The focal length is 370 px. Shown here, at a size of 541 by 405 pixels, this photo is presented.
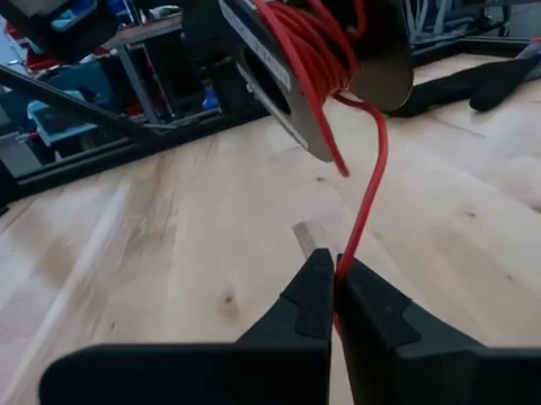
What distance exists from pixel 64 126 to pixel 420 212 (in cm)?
235.0

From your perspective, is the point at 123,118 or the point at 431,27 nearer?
the point at 123,118

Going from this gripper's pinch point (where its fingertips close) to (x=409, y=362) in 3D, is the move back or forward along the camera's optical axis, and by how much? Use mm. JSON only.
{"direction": "back", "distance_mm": 56}

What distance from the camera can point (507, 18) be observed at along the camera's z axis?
320.0cm

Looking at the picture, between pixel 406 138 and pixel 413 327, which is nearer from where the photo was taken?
pixel 413 327

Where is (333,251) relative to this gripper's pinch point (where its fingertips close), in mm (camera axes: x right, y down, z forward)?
(19, 11, 114)

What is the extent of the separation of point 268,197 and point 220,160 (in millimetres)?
142

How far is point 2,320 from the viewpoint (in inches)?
10.68

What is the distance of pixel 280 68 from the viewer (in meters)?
0.11

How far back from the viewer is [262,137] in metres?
0.47

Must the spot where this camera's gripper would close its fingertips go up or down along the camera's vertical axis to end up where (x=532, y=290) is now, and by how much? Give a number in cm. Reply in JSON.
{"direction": "down", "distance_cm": 2.0}

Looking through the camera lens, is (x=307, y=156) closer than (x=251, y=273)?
No

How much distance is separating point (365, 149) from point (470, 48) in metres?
0.35

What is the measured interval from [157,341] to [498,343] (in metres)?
0.17

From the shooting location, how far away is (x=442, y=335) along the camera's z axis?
0.191 feet

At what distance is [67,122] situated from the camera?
7.103 ft

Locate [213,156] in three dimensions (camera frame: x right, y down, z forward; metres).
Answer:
(-0.068, -0.056, 0.455)

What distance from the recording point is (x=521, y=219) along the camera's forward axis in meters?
0.19

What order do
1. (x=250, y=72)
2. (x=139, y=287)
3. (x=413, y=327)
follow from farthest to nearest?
(x=139, y=287) > (x=250, y=72) > (x=413, y=327)

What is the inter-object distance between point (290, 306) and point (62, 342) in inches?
8.39

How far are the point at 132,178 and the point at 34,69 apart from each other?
226.1cm

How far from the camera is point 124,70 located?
236.6 cm

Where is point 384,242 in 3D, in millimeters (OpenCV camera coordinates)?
(69, 24, 213)

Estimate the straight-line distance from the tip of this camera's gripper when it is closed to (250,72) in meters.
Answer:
0.07

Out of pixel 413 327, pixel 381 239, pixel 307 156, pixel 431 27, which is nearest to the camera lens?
pixel 413 327

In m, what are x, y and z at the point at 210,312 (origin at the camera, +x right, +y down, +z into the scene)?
(-0.033, 0.062, 0.209)

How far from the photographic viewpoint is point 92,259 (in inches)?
12.31
